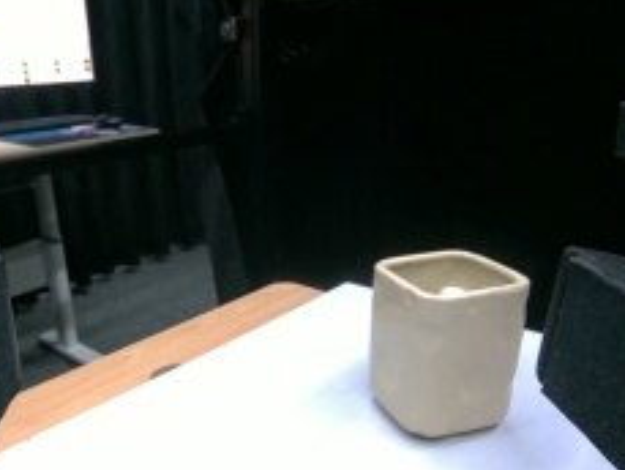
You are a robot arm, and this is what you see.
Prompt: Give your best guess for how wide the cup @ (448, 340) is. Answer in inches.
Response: about 3.9 inches

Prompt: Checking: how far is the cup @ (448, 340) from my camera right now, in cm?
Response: about 37.0 centimetres

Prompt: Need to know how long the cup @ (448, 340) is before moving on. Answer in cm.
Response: about 13.8 centimetres

